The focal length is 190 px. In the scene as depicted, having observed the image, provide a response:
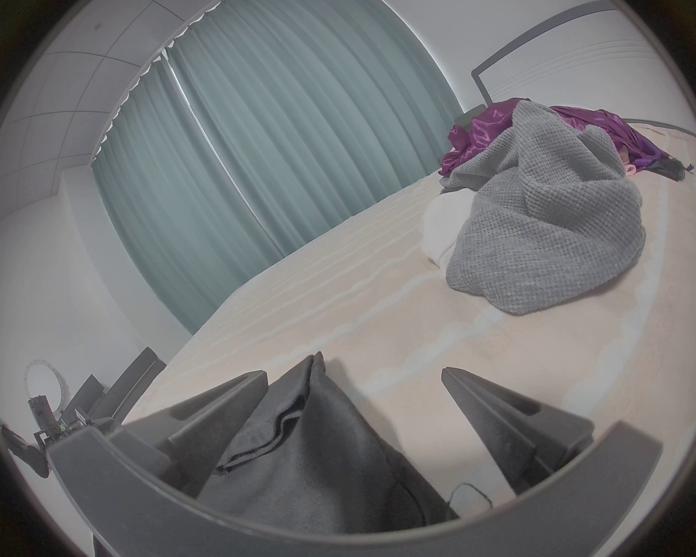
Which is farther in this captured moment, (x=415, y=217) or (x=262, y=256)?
(x=262, y=256)

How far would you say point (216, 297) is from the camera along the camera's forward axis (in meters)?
1.674

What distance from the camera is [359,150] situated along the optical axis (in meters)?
1.141

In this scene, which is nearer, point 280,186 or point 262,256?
point 280,186

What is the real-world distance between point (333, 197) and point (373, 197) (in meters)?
0.281

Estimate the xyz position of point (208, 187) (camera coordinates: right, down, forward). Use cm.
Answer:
(-109.0, -70.6, 121.1)

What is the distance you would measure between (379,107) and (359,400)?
1528mm

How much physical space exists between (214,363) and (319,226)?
3.898ft

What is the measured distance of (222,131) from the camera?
1012mm

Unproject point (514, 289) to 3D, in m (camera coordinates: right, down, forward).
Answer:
(0.104, 0.007, 0.097)

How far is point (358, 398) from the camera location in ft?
0.368

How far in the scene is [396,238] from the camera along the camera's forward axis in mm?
330

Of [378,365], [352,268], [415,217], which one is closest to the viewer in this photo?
[378,365]

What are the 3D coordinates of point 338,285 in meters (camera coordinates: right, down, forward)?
(-0.014, 0.011, 0.290)

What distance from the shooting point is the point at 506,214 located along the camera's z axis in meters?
0.111

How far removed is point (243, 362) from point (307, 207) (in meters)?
1.232

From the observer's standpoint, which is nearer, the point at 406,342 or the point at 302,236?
the point at 406,342

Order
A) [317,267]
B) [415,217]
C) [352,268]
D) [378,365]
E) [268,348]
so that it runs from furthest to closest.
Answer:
[317,267], [415,217], [352,268], [268,348], [378,365]

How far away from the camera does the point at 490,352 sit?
0.090 meters

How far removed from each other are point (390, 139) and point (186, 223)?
1.769 m

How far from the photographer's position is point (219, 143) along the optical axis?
41.39 inches

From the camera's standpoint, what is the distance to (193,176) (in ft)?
3.788

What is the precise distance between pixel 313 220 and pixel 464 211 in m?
1.262
